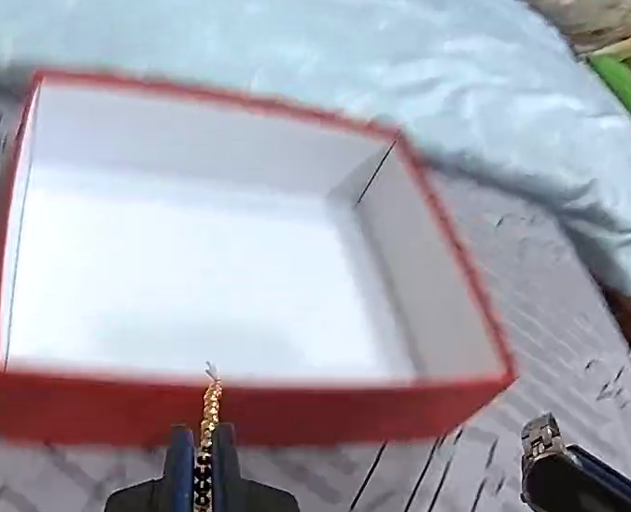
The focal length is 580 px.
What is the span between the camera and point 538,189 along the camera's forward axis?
0.55 meters

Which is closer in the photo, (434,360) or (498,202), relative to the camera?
(434,360)

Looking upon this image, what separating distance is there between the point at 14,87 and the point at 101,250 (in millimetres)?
144

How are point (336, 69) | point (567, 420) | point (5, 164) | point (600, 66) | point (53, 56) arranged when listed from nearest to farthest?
point (5, 164) → point (53, 56) → point (567, 420) → point (336, 69) → point (600, 66)

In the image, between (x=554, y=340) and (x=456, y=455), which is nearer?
(x=456, y=455)

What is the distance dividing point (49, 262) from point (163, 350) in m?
0.07

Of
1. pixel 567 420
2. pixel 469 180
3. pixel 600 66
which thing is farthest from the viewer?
pixel 600 66

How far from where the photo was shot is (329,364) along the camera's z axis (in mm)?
303

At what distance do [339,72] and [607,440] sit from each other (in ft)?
1.16

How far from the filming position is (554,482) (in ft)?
0.56

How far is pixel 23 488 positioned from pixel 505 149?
488 mm

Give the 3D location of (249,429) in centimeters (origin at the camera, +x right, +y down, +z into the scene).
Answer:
(-2.6, 7.3, 23.2)

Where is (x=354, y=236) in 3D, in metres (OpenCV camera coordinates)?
(0.026, -0.013, 0.384)

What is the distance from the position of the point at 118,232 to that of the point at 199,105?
8.8 cm

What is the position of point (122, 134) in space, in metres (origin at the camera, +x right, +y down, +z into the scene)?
(-0.111, -0.073, 0.319)

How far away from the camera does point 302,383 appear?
0.689ft

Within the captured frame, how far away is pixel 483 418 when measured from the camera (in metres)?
0.33

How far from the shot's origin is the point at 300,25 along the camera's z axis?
502mm

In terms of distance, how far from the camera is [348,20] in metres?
0.57

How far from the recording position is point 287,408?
8.66 inches

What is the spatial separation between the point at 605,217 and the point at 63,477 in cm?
59.3

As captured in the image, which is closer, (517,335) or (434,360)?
(434,360)

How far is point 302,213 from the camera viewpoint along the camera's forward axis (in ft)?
1.24
